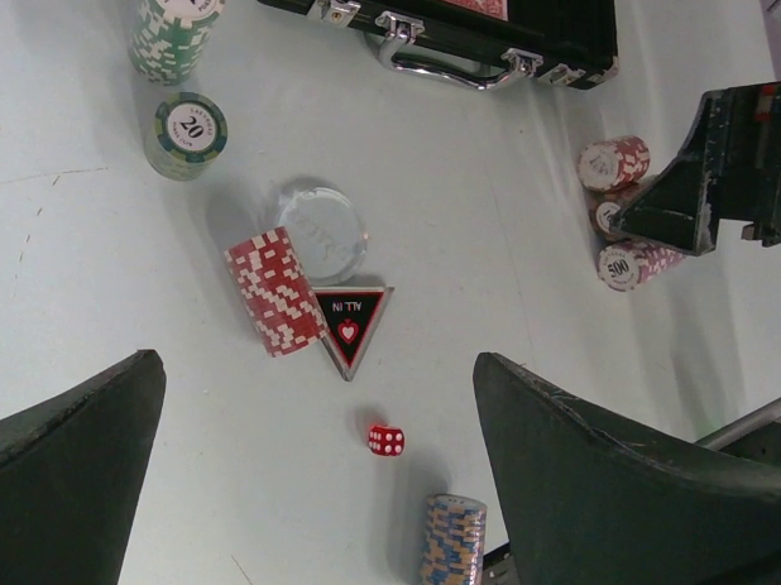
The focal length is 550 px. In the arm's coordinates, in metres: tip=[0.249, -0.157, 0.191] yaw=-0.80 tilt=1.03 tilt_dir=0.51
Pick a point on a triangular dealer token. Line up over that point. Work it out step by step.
Triangular dealer token: at (353, 306)
Spot straight below the gripper: (191, 356)
Gap right in the image ~ 0.103 m
Gap up in the image ~ 0.033 m
Image right, in the arm's axes = (cos(yaw), sin(yaw)) = (cos(-0.80), sin(-0.80)) = (0.697, -0.717)
Image up, in the arm's axes = (-sin(yaw), cos(yaw)) = (0.717, 0.697)
Move = gap right * image right + gap up * image up = 0.103 * (0.697, -0.717) + 0.033 * (0.717, 0.697) = (0.095, -0.051) m
Goal = tip + move = (0.249, -0.157) + (0.095, -0.051) = (0.344, -0.208) m
Distance to move = sqrt(0.095**2 + (-0.051)**2) = 0.108 m
Already lined up (within 0.02 m)? 0.108 >= 0.02, so no
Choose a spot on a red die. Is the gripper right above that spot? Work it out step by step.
Red die: at (387, 436)
Spot straight below the gripper: (191, 356)
Gap right in the image ~ 0.124 m
Gap up in the image ~ -0.052 m
Image right, in the arm's axes = (cos(yaw), sin(yaw)) = (cos(-0.80), sin(-0.80)) = (0.697, -0.717)
Image up, in the arm's axes = (-sin(yaw), cos(yaw)) = (0.717, 0.697)
Move = gap right * image right + gap up * image up = 0.124 * (0.697, -0.717) + (-0.052) * (0.717, 0.697) = (0.049, -0.125) m
Goal = tip + move = (0.249, -0.157) + (0.049, -0.125) = (0.298, -0.282) m
Distance to move = sqrt(0.049**2 + (-0.125)**2) = 0.134 m
Lined up (within 0.02 m)? 0.134 >= 0.02, so no
